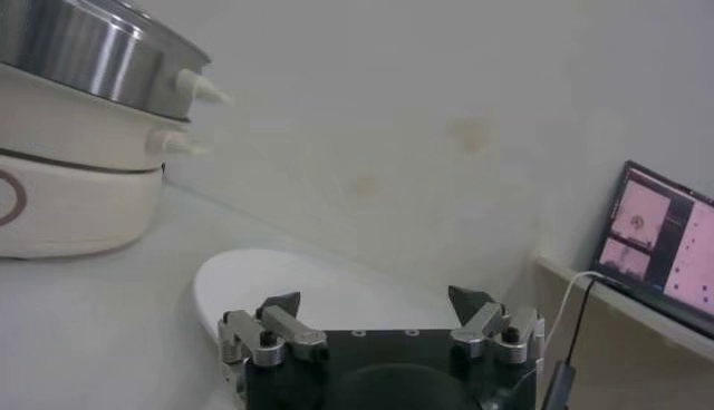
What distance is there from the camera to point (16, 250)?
287mm

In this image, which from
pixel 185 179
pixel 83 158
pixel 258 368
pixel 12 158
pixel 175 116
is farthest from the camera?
pixel 185 179

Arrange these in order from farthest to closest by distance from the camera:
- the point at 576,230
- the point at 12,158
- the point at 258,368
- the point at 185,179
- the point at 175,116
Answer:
1. the point at 576,230
2. the point at 185,179
3. the point at 175,116
4. the point at 12,158
5. the point at 258,368

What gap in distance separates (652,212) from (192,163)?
36.92 inches

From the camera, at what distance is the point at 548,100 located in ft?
2.383

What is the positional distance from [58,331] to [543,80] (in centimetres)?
81.2

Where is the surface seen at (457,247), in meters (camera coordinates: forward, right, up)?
(0.762, 0.203, -0.075)

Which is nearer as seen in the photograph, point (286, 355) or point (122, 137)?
point (286, 355)

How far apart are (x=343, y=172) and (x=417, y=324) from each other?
323 mm

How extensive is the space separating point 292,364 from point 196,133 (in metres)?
0.637

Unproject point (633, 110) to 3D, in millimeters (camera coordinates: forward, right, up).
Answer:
(747, 561, 208)

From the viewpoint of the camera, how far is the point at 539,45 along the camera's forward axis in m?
0.706

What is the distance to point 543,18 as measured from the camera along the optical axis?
0.698m

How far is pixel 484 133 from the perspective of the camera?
28.60 inches

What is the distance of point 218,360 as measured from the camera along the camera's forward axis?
28.6cm

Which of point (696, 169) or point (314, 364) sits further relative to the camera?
point (696, 169)

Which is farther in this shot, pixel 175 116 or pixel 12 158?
pixel 175 116

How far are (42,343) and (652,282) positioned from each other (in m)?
0.969

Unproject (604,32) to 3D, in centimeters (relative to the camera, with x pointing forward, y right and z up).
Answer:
(71.3, 47.9, 35.1)

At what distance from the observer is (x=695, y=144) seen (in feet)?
2.535

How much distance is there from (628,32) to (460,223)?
499 mm

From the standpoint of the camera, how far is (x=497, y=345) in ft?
0.499

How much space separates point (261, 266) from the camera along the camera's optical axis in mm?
455
